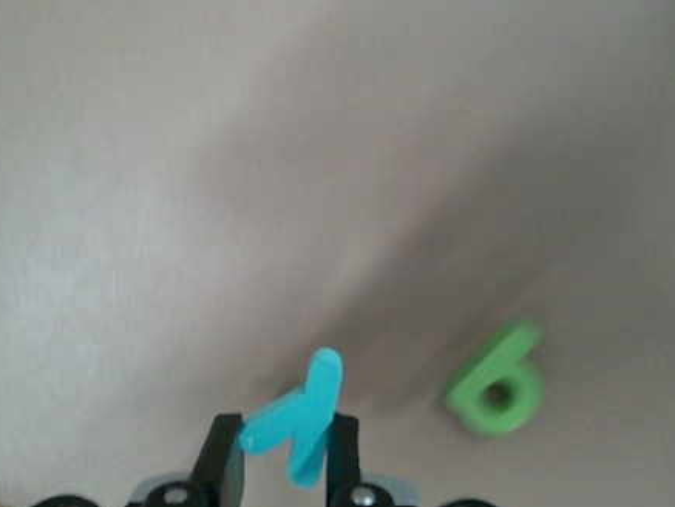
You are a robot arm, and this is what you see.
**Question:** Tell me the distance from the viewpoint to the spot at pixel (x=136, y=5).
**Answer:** 17.2cm or so.

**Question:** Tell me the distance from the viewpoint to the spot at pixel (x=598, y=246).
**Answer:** 18.9cm or so.

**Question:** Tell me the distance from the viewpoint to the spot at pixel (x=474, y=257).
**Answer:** 18.7cm or so.

